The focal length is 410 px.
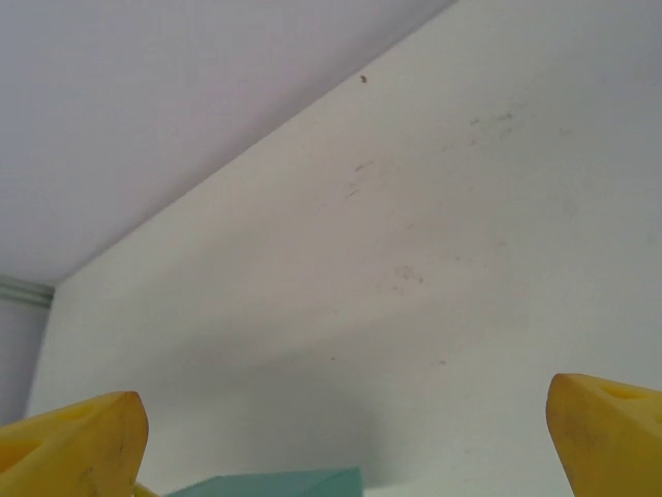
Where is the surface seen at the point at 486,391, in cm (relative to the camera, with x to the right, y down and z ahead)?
(10.5, 9.8, 27.5)

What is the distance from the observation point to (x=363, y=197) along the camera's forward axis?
40.1cm

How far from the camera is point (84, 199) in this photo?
60.1 centimetres

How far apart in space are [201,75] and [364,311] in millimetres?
311

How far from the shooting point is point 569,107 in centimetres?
30.8

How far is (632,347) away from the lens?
0.236m

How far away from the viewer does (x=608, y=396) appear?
3.03 inches

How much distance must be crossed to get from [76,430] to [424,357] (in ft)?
0.879

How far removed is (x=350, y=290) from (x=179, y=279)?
0.285m

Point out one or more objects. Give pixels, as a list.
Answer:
- paper box (279, 485)

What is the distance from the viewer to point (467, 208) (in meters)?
0.330

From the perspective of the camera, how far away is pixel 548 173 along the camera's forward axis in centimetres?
30.0

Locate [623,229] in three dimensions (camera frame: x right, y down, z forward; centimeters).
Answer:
(18.8, -1.2, 25.9)

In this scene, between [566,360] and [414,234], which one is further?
[414,234]

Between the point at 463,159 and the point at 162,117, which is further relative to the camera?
the point at 162,117

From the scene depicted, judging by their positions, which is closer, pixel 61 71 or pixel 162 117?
pixel 61 71

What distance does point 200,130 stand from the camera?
0.512 metres

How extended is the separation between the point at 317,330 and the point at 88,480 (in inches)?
12.12
